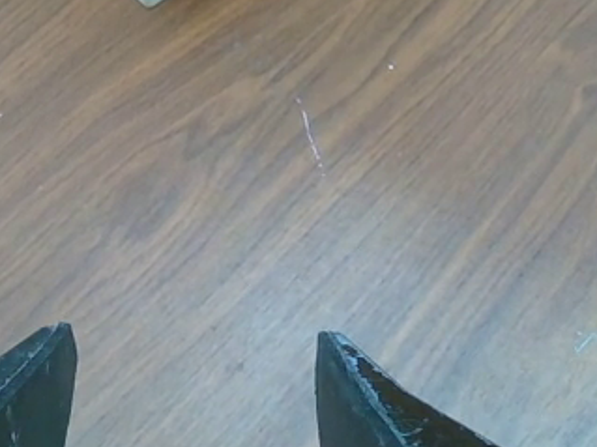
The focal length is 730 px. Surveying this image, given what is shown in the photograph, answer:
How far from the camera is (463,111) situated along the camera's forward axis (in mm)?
380

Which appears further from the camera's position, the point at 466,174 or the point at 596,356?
the point at 466,174

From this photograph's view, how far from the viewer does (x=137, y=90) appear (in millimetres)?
373

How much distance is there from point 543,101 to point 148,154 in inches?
7.98

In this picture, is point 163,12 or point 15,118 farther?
point 163,12

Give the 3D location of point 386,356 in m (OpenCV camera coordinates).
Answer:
(0.039, 0.060, 0.334)

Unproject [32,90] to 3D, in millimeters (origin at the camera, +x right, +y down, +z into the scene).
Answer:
(-139, -69, 370)

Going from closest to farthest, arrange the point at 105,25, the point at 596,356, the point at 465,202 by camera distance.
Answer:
the point at 596,356 < the point at 465,202 < the point at 105,25

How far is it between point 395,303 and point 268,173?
0.290ft

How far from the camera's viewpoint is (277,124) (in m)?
0.371

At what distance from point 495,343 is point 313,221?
100 millimetres

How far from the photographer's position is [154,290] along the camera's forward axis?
0.338 meters

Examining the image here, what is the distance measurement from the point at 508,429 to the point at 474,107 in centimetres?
15.9

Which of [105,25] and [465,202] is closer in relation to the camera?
[465,202]

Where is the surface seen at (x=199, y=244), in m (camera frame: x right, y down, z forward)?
(-0.048, 0.010, 0.347)

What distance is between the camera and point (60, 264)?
339 mm

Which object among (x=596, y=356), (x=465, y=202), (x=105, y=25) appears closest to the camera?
(x=596, y=356)

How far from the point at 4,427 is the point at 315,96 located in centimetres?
29.8

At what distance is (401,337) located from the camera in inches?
13.29

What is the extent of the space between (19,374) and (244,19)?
0.311 m

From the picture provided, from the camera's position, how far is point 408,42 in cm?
39.2

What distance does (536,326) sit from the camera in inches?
13.51

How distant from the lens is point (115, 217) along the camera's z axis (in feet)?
1.144
